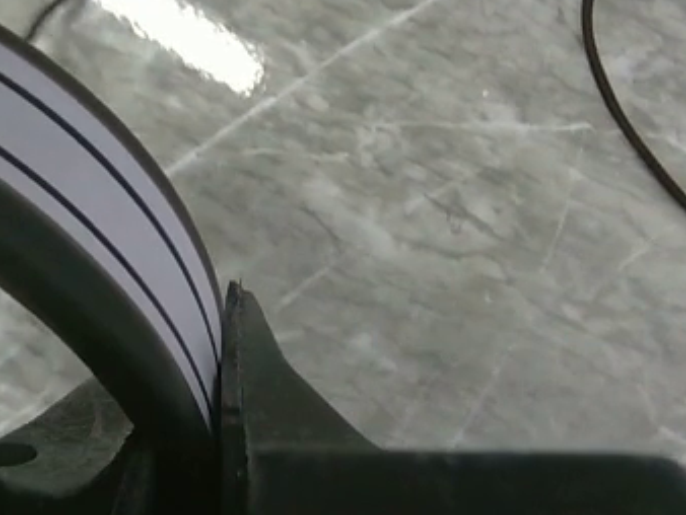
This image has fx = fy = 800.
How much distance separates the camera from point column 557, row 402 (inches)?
Roughly 14.3 inches
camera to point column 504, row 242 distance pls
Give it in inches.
Roughly 14.2 inches
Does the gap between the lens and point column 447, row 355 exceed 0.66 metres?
No
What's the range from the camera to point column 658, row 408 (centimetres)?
Roughly 36.8 centimetres
